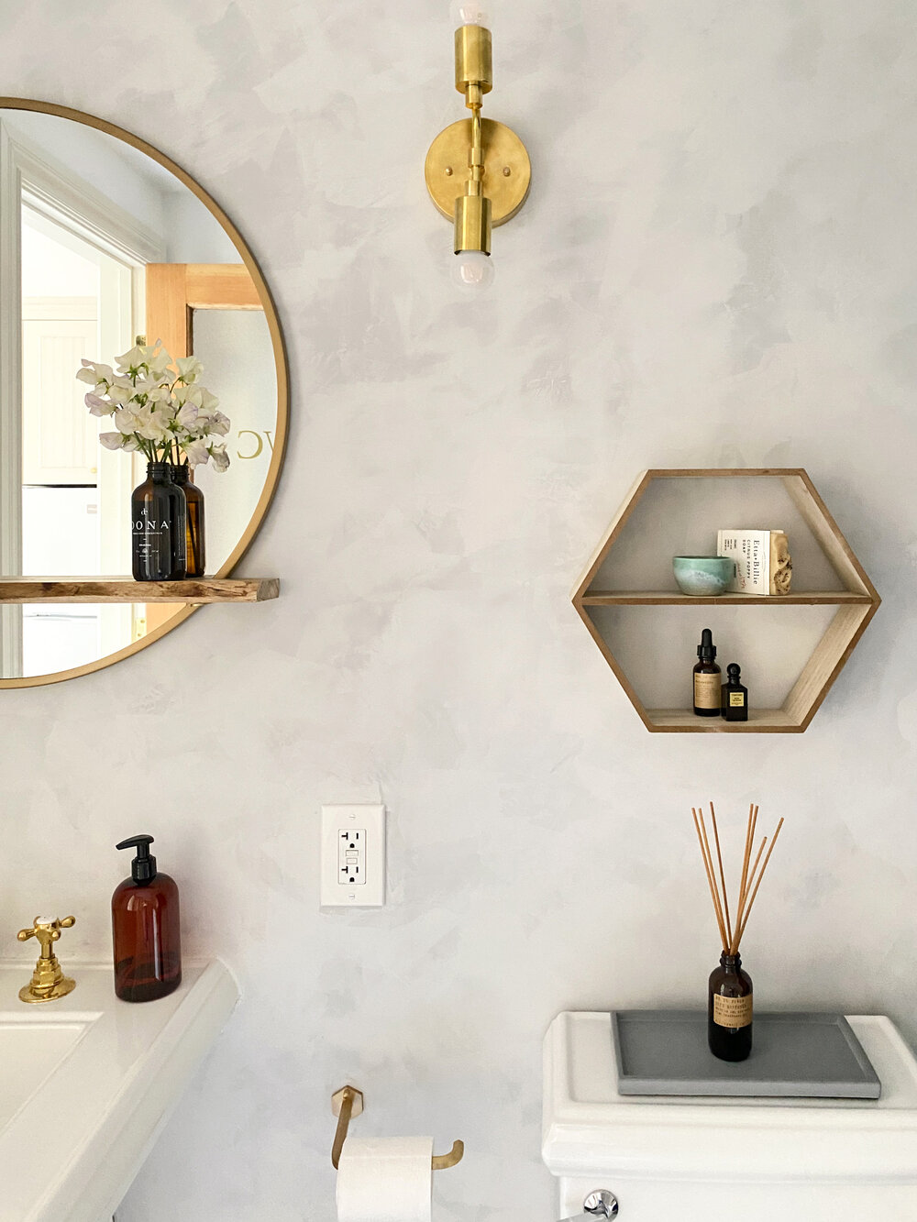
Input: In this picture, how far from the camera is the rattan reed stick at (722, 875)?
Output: Estimated at 1.371 meters.
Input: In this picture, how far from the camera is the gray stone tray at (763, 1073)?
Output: Estimated at 1.262 meters.
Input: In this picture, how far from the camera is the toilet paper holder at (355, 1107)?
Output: Estimated at 1.399 meters.
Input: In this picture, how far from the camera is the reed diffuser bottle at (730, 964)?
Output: Estimated at 1.291 meters.
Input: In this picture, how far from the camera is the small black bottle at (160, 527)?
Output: Estimated at 1.290 meters.
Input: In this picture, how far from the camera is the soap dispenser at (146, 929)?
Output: Estimated at 1.323 meters.
